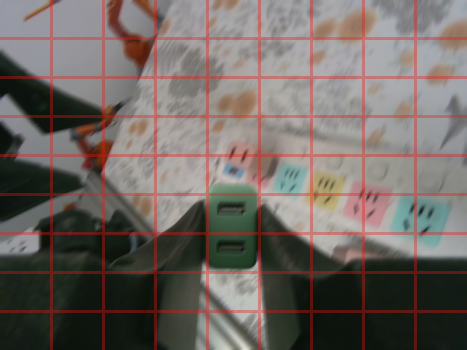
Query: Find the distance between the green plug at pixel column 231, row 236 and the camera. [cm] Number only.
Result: 13.1
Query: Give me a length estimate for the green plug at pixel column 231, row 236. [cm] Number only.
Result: 3.9
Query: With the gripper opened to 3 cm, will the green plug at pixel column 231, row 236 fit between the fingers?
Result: Yes.
